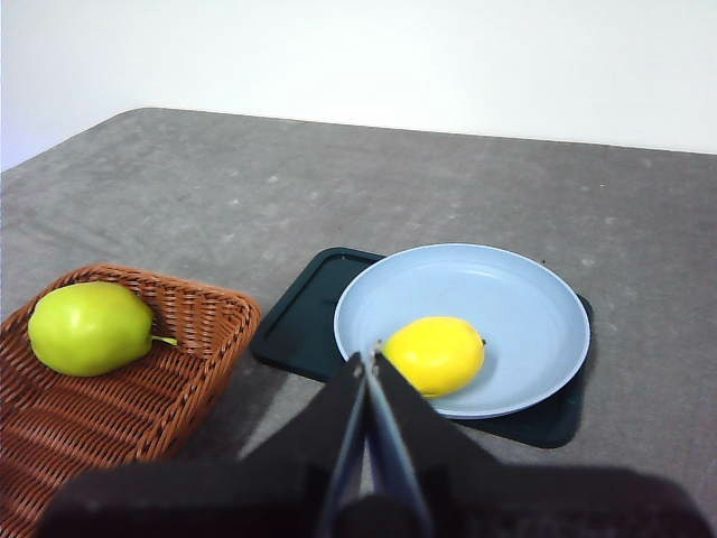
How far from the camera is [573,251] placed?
1.661ft

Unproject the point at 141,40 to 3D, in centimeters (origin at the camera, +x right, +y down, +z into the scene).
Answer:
(-39.4, -39.7, 88.8)

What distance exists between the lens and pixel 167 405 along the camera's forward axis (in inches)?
14.88

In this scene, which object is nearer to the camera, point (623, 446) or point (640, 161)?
point (623, 446)

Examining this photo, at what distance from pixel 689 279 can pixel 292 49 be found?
2.058ft

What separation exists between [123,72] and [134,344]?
0.747 m

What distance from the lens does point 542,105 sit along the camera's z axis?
0.688 meters

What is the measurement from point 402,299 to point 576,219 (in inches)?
9.15

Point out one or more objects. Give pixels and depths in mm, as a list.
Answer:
- lemon (435, 354): 340 mm
- plate (527, 303): 431 mm

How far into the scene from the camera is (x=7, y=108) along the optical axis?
44.67 inches

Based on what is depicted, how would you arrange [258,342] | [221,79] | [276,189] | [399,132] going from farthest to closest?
1. [221,79]
2. [399,132]
3. [276,189]
4. [258,342]

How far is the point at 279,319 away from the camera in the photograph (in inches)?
17.82

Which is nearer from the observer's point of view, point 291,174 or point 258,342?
point 258,342

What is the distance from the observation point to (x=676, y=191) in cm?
57.8

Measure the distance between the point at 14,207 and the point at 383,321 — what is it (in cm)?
55.4

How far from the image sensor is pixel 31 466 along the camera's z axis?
1.128 ft

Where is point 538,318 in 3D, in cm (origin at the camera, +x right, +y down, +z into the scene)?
(14.0, 4.2, 41.6)

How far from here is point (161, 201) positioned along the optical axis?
0.657 meters
